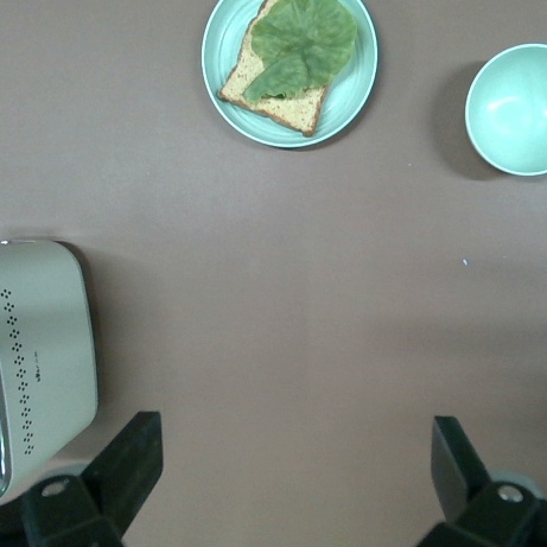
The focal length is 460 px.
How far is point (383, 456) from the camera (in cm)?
58.7
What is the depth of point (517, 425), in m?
0.57
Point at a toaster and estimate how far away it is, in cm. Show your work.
Pixel: (20, 398)
Endpoints: (20, 241), (20, 479)
Size in pixels = 479 - 241 = 238 px
Physical size ≈ 24.4 cm
Depth = focal length · physical size / size in pixels = 460 · 24.4 / 238 = 47.2 cm
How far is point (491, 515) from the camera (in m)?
0.10
